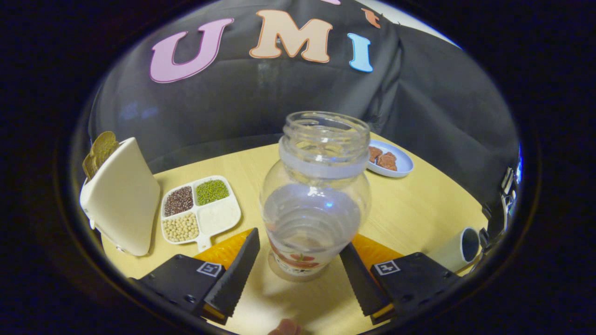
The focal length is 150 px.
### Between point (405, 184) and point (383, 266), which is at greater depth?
point (405, 184)

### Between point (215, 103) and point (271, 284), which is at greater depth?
point (215, 103)

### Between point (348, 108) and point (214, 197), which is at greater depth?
point (348, 108)

